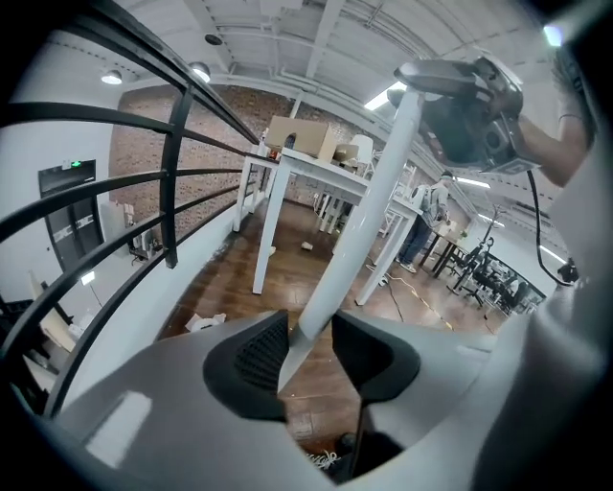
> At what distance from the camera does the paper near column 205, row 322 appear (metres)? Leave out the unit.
0.52
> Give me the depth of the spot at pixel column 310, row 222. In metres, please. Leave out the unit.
2.60
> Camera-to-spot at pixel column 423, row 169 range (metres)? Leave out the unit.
3.58
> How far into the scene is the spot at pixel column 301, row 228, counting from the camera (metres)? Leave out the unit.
2.12
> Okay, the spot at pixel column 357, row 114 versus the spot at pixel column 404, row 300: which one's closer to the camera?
spot at pixel column 404, row 300
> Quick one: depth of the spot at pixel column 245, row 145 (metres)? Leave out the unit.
2.83
